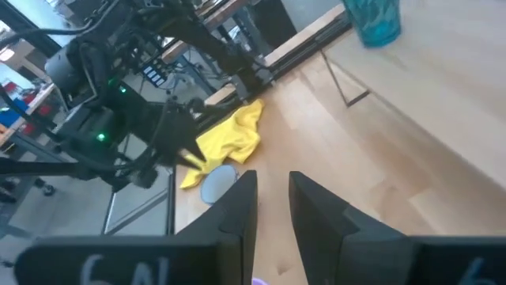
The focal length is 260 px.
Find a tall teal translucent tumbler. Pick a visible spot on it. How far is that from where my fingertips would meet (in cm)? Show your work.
Where the fingertips would meet: pixel (277, 185), depth ~ 10.9 cm
Tall teal translucent tumbler: pixel (373, 14), depth ~ 39.1 cm
Forward = object depth - fingertip depth = 39.1 - 10.9 = 28.2 cm
Right of the fingertips ~ 17.4 cm
Down from the fingertips ~ -21.2 cm
Distance = sqrt(forward**2 + right**2 + down**2) = sqrt(28.2**2 + 17.4**2 + (-21.2)**2) = 39.3 cm
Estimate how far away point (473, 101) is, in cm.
27.6
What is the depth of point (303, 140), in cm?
59.3
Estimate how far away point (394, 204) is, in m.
0.399
